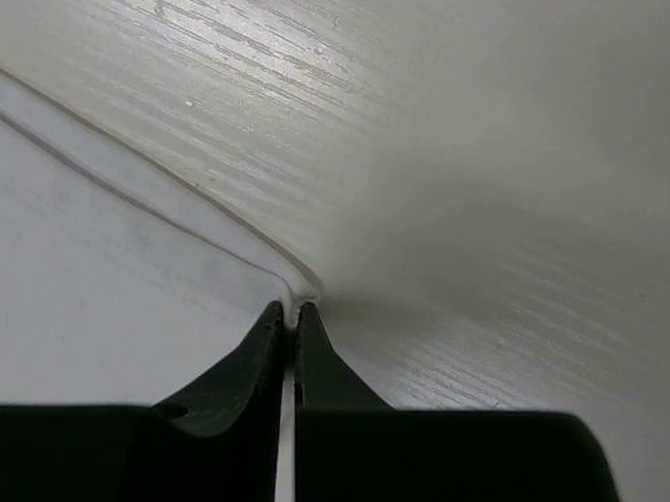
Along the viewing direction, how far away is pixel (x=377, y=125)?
130 millimeters

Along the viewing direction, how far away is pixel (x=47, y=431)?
32 millimeters

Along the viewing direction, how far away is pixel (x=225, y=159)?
139 millimeters

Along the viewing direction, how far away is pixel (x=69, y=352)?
170 millimeters

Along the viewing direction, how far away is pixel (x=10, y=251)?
161 millimeters

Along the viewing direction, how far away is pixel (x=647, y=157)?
121 millimeters

